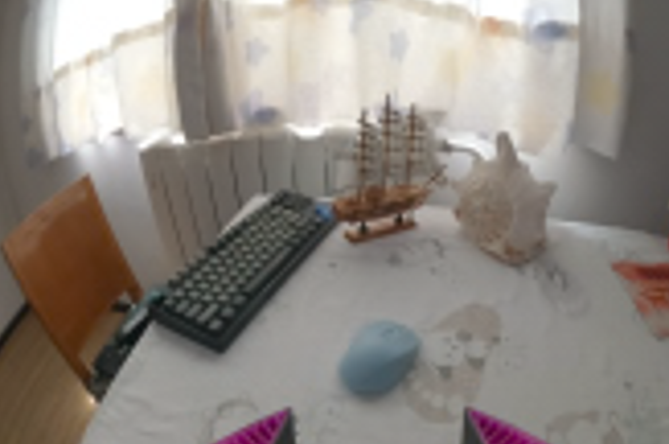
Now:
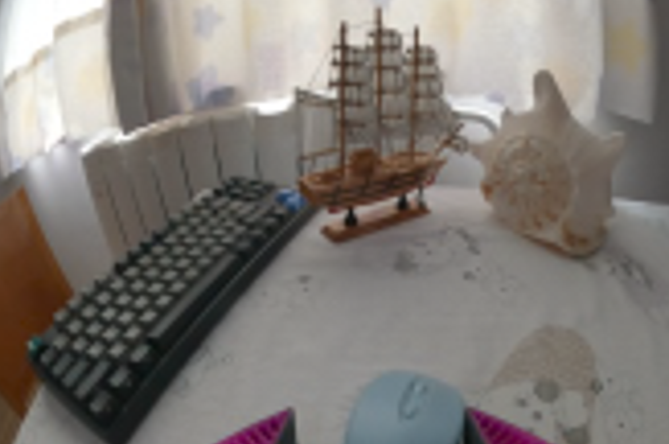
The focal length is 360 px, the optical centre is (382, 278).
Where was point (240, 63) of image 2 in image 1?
[282, 90]
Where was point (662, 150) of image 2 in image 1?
[632, 179]
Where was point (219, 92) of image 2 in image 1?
[264, 112]
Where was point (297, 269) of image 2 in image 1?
[328, 258]
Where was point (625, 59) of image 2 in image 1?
[599, 103]
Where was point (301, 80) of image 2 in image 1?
[332, 110]
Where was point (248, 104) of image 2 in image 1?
[288, 126]
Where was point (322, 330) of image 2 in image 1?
[341, 295]
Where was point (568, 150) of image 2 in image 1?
[512, 191]
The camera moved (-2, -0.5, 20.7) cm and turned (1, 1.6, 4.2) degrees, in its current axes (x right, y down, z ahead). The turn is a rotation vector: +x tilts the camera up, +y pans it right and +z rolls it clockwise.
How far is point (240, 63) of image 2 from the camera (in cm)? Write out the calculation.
Match in image 1: (282, 90)
Lens distortion: too large to triangulate
Depth ≈ 56.1 cm
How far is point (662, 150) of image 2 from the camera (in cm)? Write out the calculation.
Match in image 1: (632, 179)
Lens distortion: too large to triangulate
Depth ≈ 62.4 cm
